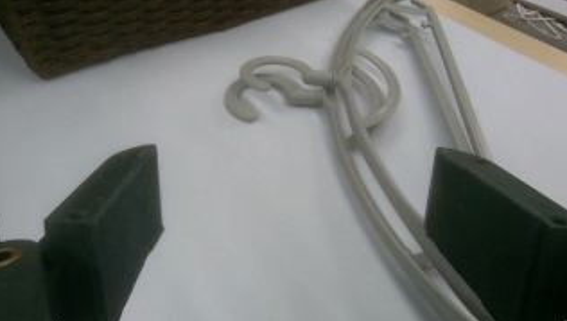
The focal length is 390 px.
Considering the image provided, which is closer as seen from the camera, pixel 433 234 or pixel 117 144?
pixel 433 234

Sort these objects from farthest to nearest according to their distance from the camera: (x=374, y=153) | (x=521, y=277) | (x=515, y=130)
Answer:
(x=515, y=130) > (x=374, y=153) > (x=521, y=277)

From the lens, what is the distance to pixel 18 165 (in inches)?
10.55

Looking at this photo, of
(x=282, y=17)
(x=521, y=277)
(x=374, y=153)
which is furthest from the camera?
(x=282, y=17)

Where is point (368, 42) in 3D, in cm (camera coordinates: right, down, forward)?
(9.1, -12.8, 42.2)

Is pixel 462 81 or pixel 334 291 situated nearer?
pixel 334 291

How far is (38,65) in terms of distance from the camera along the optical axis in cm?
32.3

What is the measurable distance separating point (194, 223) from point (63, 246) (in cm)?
18.7

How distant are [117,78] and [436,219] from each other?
320mm

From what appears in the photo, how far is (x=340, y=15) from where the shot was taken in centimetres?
45.8

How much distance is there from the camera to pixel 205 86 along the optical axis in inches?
13.66

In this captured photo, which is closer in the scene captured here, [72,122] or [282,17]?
[72,122]

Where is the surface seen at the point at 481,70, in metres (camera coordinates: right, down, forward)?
(0.197, -0.090, 0.397)

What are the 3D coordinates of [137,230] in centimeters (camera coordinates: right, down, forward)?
(-3.2, 1.5, 8.3)

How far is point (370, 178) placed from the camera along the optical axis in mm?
290

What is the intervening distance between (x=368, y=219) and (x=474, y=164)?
0.174 meters

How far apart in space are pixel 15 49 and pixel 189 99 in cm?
18.8

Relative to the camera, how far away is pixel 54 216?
66 millimetres

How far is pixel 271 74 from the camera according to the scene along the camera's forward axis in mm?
359

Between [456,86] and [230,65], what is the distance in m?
0.205

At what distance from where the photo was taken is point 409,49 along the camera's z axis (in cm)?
41.6

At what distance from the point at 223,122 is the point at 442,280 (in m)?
0.191

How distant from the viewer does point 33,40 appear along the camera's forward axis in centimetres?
30.8
